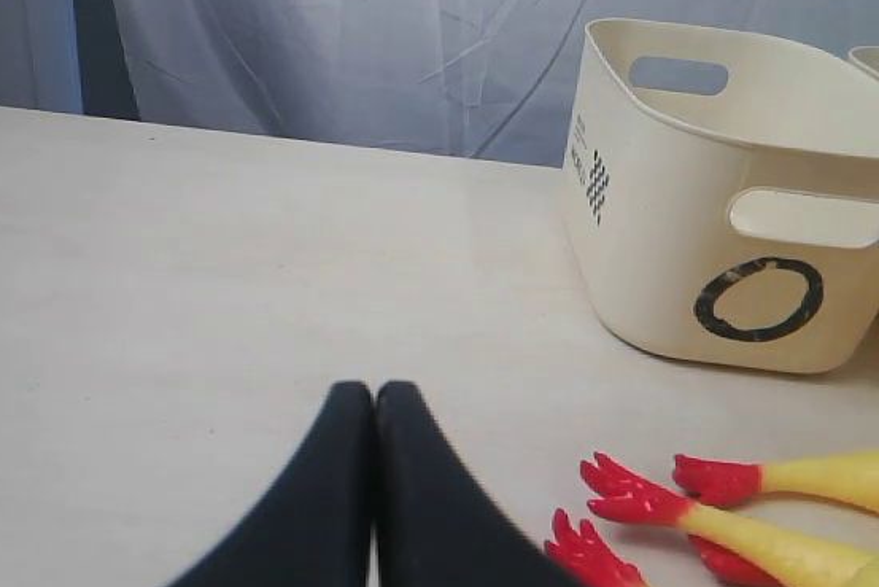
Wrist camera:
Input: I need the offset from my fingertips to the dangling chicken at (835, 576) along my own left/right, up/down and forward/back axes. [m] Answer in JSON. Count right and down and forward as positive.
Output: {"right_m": 0.170, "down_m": 0.151, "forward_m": 0.126}
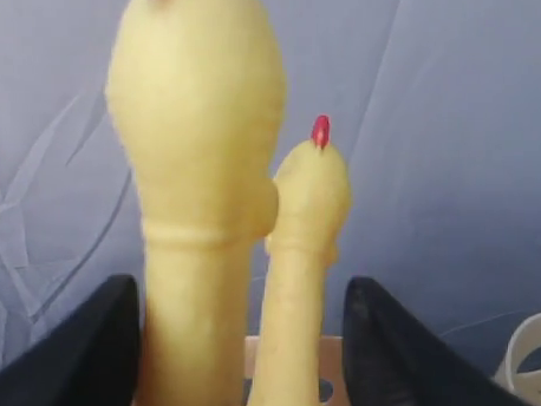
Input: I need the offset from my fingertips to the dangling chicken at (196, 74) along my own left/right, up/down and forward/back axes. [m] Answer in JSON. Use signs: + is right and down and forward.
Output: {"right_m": -0.009, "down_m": -0.050, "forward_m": 0.000}
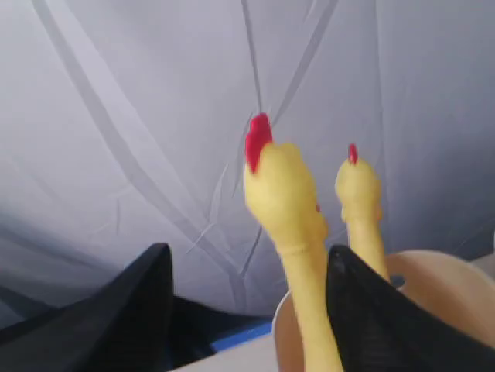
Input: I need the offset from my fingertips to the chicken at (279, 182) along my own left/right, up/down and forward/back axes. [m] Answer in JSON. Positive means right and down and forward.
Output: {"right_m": 0.014, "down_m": -0.003, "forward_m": 0.064}
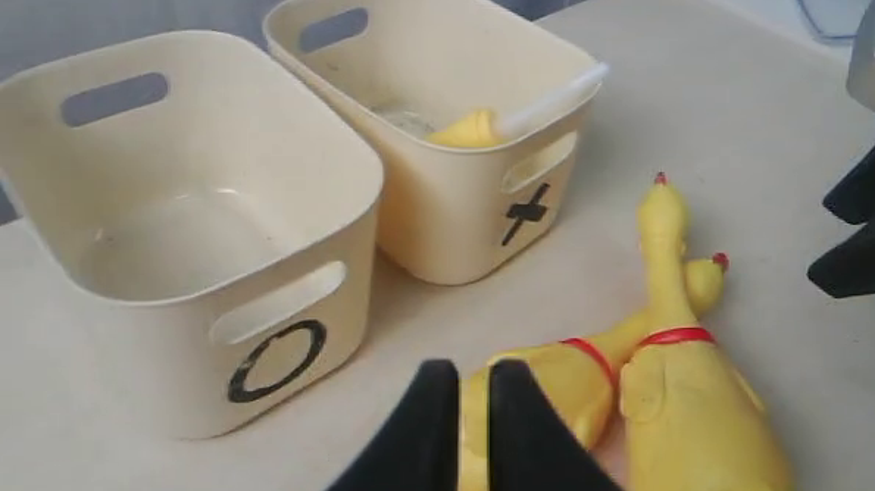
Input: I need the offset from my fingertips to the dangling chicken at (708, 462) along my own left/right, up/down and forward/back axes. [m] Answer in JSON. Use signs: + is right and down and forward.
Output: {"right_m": 0.124, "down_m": 0.184, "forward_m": 0.213}
